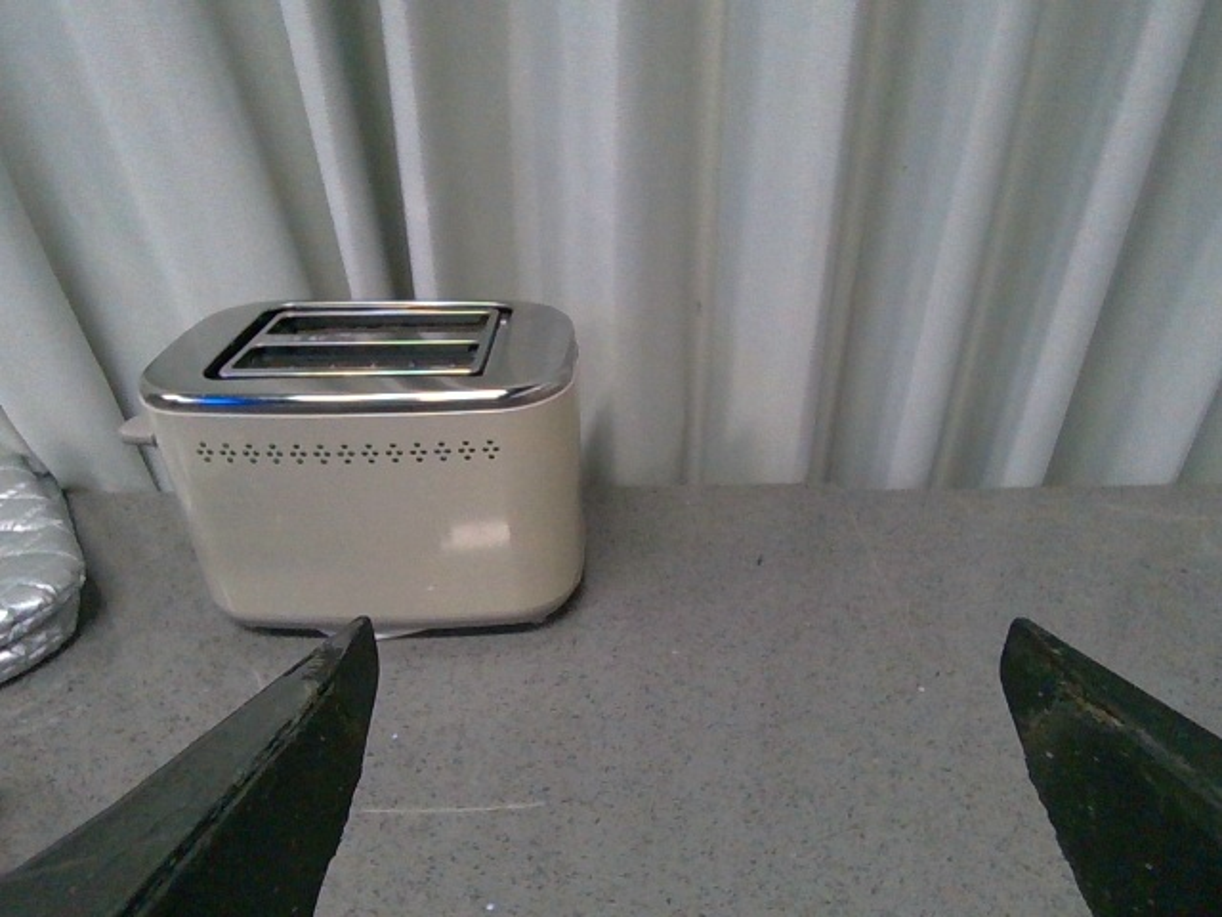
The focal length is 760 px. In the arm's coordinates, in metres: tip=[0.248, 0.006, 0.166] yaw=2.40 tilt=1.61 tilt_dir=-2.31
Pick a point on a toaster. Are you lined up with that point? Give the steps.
Toaster: pixel (371, 470)
Going straight down, the gripper lands: below the picture
Gap right in the picture ≈ -0.149 m
Gap up in the picture ≈ 0.299 m
Picture right, in the arm's axes = (cos(yaw), sin(yaw)) = (cos(2.40), sin(2.40)) = (-0.737, 0.675)
Picture up, in the arm's axes = (-sin(yaw), cos(yaw)) = (-0.675, -0.737)
Move = gap right * picture right + gap up * picture up = -0.149 * (-0.737, 0.675) + 0.299 * (-0.675, -0.737) = (-0.092, -0.321) m
New position = tip + move = (0.248, 0.006) + (-0.092, -0.321) = (0.156, -0.315) m
Length of the move = sqrt((-0.092)^2 + (-0.321)^2) = 0.334 m
Lined up (within 0.02 m)? 0.334 >= 0.02, so no
